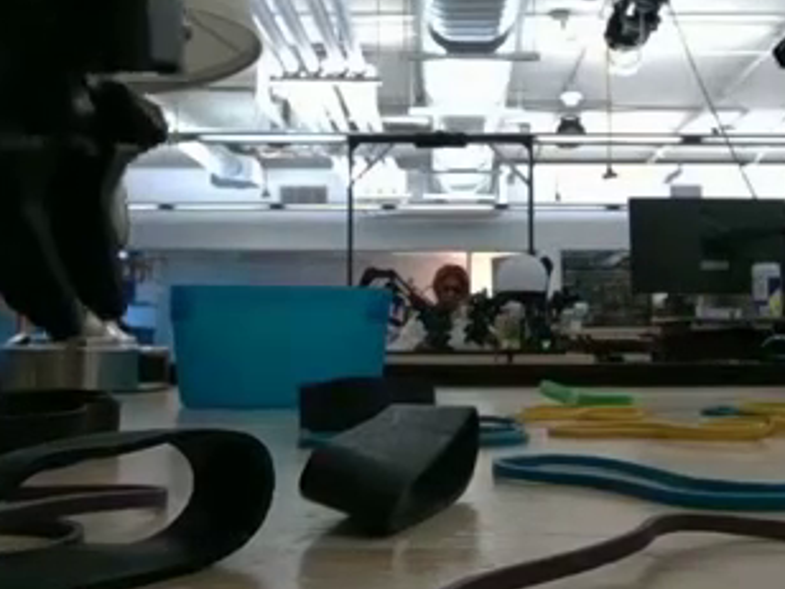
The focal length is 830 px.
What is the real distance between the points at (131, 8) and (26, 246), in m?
0.097
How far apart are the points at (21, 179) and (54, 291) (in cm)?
4.5
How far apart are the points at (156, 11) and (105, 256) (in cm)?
10.8
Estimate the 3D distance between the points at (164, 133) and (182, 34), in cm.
8.5
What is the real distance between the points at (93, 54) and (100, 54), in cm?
0.3
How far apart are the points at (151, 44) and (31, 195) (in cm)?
7.2
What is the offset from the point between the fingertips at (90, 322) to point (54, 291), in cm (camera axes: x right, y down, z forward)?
-0.2, -1.4, -2.6
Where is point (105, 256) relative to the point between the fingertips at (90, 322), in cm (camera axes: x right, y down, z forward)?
0.0, -2.7, 1.5
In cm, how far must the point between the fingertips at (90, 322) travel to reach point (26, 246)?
4.6
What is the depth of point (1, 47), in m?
0.306
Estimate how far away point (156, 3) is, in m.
0.321
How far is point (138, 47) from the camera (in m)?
0.310
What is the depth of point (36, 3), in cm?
30.8
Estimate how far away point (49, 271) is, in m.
0.315
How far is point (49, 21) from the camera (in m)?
0.308
